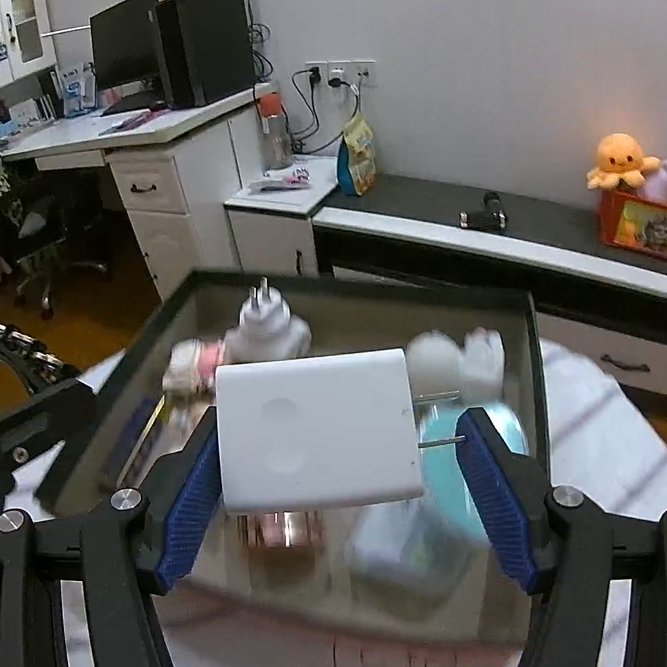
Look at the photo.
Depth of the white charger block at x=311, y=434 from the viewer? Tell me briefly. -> About 9.6 centimeters from the camera.
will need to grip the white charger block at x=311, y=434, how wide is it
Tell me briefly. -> Around 4.7 centimeters, I'd say.
